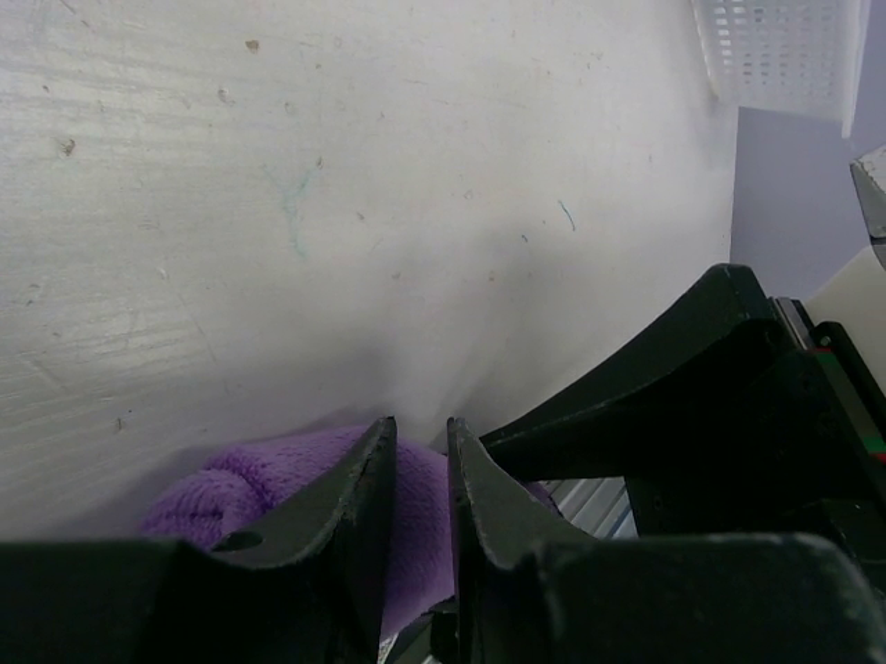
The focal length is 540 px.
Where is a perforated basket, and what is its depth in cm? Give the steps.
Location: (785, 56)
Opposite edges: (708, 68), (860, 68)
Size in the image = 860 − 708 = 152 px
True size ≈ 11.2 cm
Distance from the camera = focal length × true size ÷ size in the image = 540 × 11.2 ÷ 152 = 39.8 cm
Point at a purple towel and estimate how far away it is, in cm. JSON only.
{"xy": [251, 477], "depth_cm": 12.3}
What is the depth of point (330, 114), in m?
0.148
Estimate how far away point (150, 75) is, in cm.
11.0
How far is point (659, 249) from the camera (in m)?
0.404
